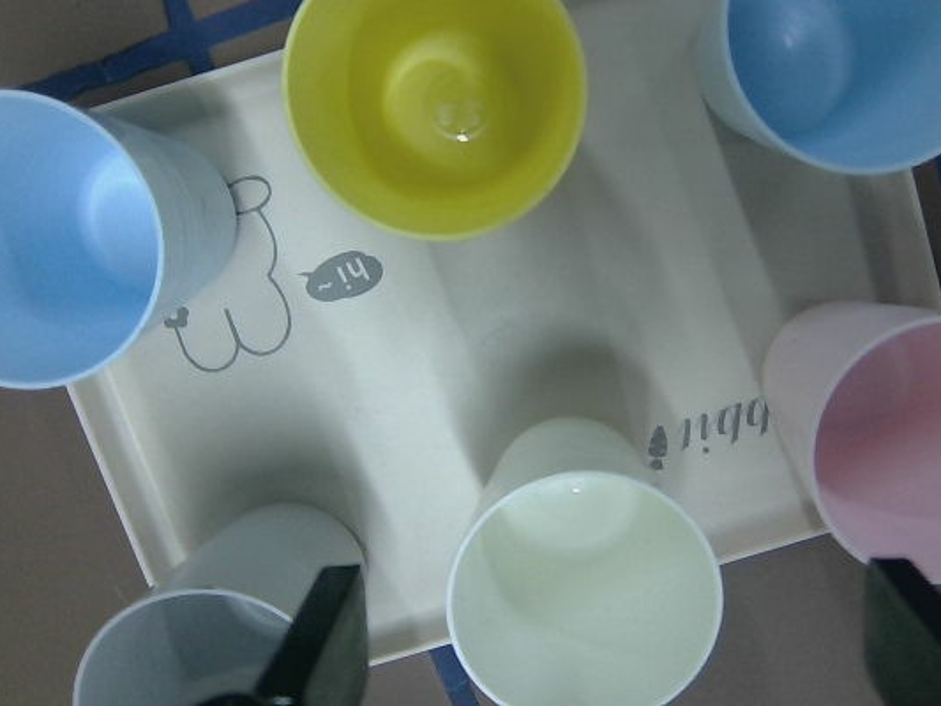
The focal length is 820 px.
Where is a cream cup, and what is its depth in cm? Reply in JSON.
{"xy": [581, 583], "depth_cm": 29.8}
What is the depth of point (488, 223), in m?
0.211
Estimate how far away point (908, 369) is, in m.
0.294
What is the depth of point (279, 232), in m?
0.292
